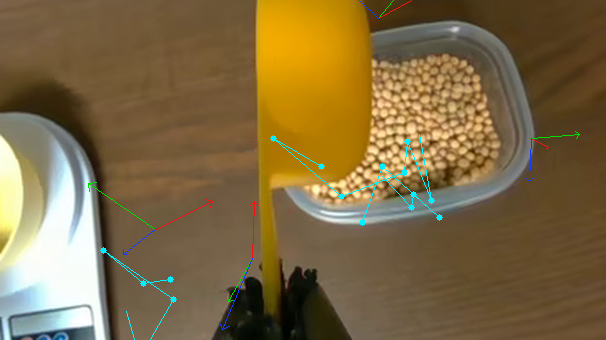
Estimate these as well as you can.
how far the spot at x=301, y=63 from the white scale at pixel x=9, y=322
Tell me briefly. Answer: About 0.389 m, straight-line.
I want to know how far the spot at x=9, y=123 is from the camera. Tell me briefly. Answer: Maybe 0.403 m.
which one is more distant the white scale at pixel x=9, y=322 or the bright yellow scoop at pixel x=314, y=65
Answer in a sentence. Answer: The white scale is the more distant one.
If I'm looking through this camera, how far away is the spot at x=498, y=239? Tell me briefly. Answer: Depth: 0.398 m.
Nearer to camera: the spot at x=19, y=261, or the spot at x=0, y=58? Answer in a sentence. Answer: That's the spot at x=19, y=261.
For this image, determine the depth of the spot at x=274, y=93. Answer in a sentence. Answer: It's about 0.104 m away.
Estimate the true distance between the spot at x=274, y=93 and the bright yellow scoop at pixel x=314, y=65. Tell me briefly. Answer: Approximately 0.010 m.
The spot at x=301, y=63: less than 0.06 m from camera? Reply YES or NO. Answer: NO
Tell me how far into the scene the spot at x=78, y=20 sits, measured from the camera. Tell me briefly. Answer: Maybe 0.460 m.
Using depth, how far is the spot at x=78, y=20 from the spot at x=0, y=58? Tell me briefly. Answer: Just about 0.080 m.
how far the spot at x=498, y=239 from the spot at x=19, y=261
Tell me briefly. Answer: Approximately 0.344 m.
